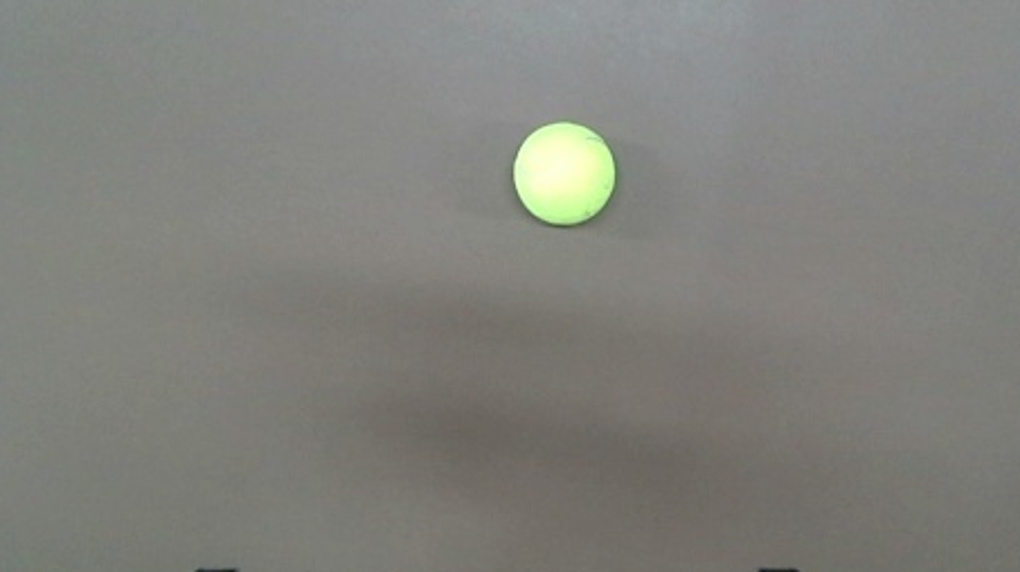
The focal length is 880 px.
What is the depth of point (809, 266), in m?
0.607
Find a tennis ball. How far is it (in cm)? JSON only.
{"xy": [566, 163], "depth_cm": 55.0}
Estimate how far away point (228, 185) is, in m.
0.608
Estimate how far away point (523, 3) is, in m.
0.581
